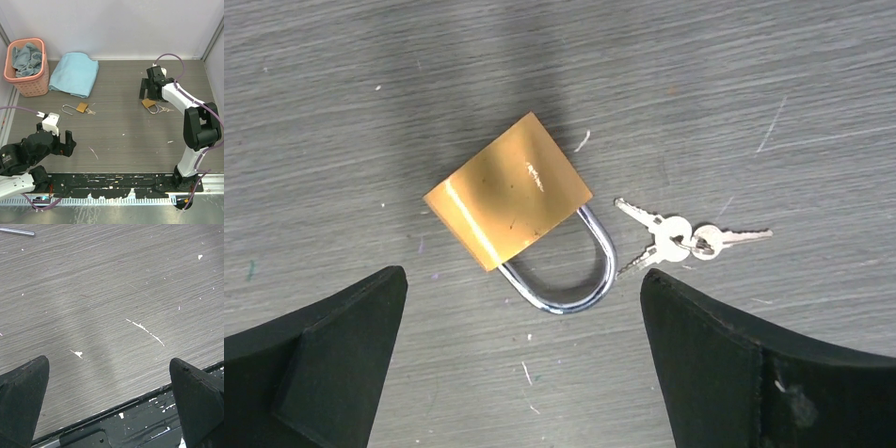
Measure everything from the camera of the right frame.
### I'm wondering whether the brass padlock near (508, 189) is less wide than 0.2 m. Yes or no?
Yes

